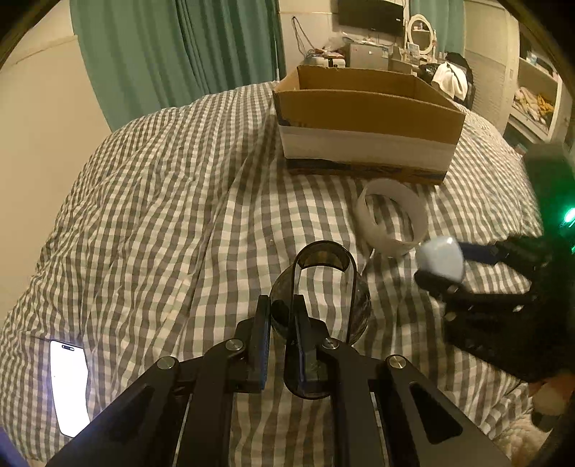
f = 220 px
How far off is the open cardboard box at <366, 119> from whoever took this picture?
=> 18.7 cm, roughly.
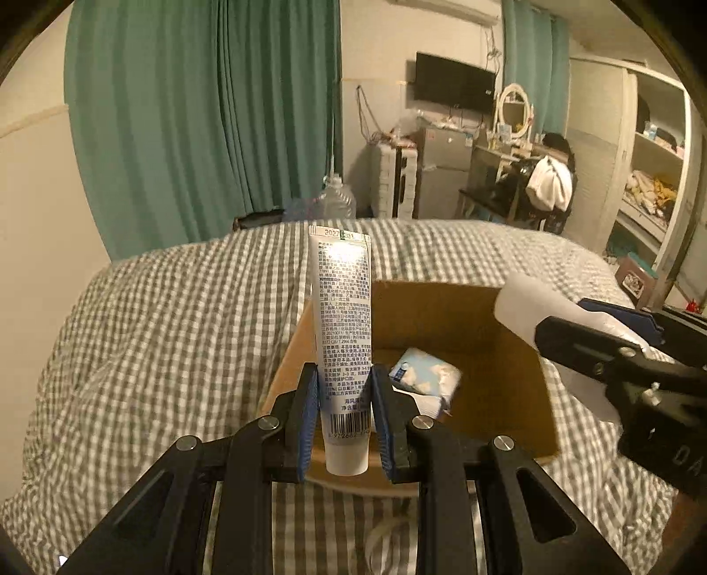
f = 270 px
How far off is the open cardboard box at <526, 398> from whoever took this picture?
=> 20.2 cm, roughly.
